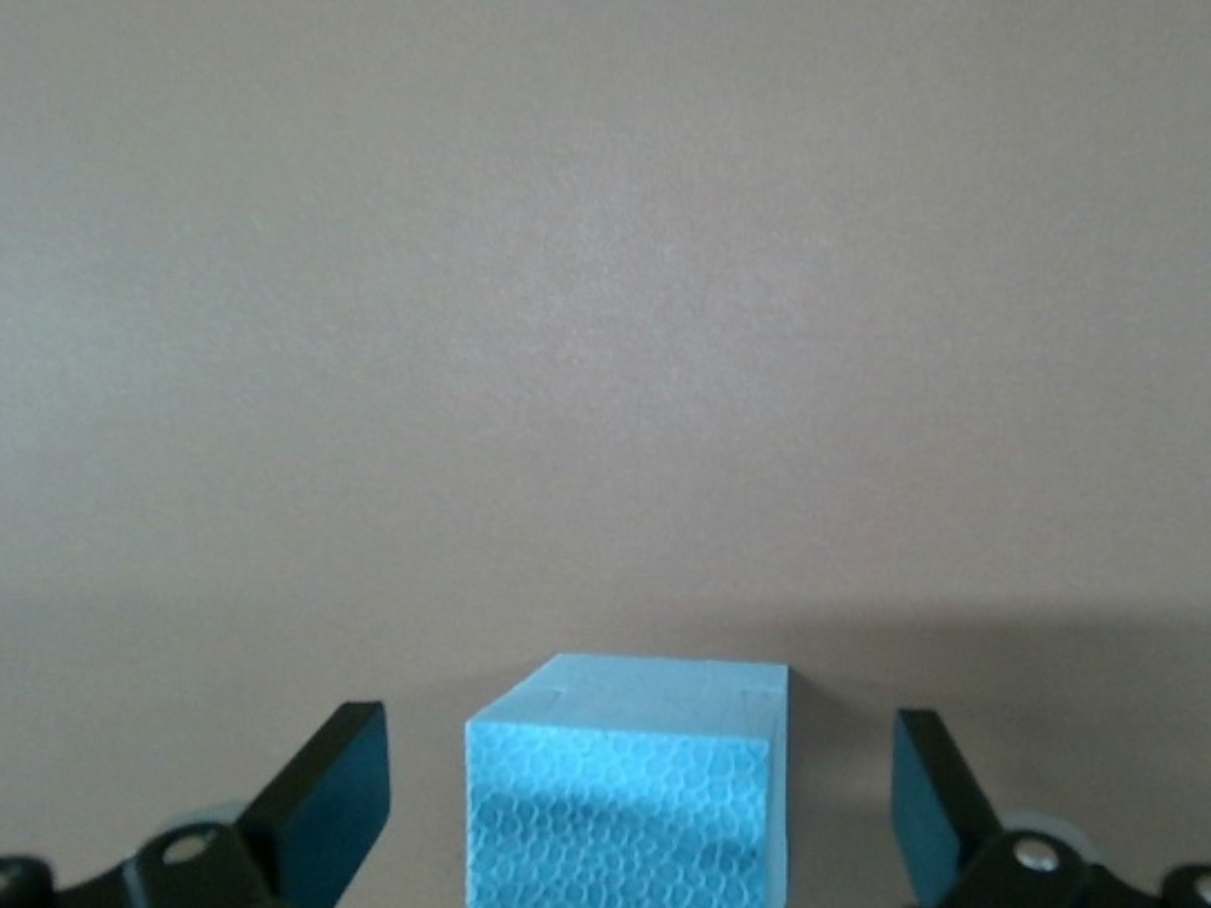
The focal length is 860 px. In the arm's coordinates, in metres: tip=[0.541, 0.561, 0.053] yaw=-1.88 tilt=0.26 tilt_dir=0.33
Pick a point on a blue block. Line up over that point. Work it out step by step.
Blue block: at (628, 811)
Spot straight below the gripper: (648, 726)
Offset right in the picture: about -0.003 m
Offset up in the picture: about -0.014 m
Picture right, in the arm's axes = (cos(yaw), sin(yaw)) = (cos(-1.88), sin(-1.88)) = (-0.304, -0.953)
Picture up, in the arm's axes = (-sin(yaw), cos(yaw)) = (0.953, -0.304)
Move = offset right * picture right + offset up * picture up = -0.003 * (-0.304, -0.953) + (-0.014) * (0.953, -0.304) = (-0.012, 0.007) m
Goal = tip + move = (0.541, 0.561) + (-0.012, 0.007) = (0.529, 0.568) m
Distance to move = sqrt((-0.012)^2 + 0.007^2) = 0.014 m
Lined up before the move (within 0.02 m)? 0.014 < 0.02, so yes
